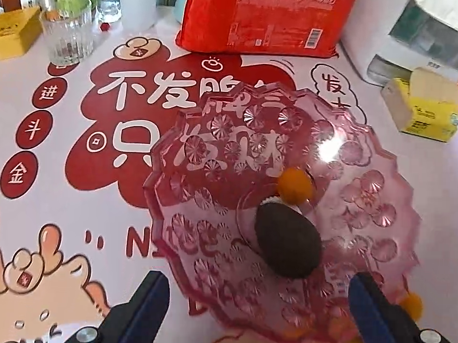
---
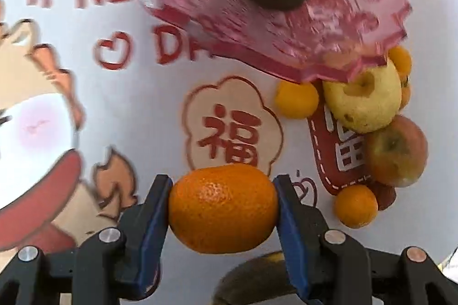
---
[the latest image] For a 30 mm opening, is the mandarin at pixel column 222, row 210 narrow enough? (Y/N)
N.

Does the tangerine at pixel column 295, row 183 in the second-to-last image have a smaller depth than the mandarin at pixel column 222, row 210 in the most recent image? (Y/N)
N.

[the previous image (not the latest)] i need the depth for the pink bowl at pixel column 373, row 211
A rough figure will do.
320 mm.

